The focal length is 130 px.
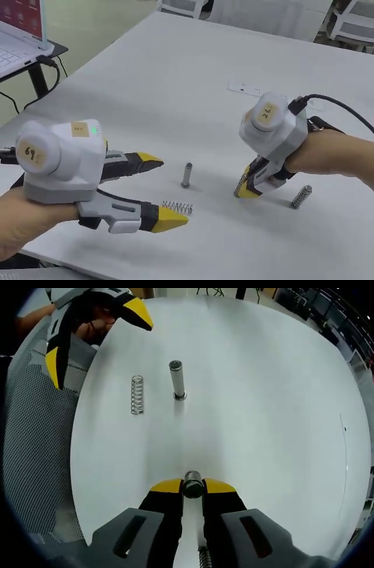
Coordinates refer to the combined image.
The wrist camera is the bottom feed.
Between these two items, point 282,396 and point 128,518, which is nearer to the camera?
point 128,518

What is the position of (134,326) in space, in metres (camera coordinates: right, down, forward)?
(-0.118, -0.223, 0.208)

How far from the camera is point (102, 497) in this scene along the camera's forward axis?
123mm

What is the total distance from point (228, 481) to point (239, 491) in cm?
1.8

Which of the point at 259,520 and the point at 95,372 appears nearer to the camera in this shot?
the point at 259,520

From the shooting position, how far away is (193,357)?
17.3 cm

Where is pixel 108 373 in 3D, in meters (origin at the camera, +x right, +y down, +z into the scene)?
(-0.129, -0.088, 0.172)

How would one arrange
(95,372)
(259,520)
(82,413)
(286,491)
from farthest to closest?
(95,372)
(82,413)
(286,491)
(259,520)

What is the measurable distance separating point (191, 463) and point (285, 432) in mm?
132

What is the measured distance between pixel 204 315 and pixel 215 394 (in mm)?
223

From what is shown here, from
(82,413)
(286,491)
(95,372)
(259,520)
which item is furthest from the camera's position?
(95,372)

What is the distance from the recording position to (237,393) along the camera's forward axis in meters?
0.156

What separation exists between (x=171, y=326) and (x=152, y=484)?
27.2 centimetres

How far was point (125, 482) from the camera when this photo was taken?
12.9 cm

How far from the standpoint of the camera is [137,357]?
177 mm

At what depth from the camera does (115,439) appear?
0.143 metres

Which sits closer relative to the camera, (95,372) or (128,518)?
(128,518)

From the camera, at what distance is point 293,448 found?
0.135m

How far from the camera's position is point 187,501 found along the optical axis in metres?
0.123

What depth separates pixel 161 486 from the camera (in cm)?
9.4

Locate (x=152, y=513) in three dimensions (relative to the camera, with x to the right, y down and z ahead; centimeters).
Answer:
(-1.9, 4.5, 5.7)

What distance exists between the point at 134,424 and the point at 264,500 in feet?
0.596

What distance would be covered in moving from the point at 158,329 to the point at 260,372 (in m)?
0.202
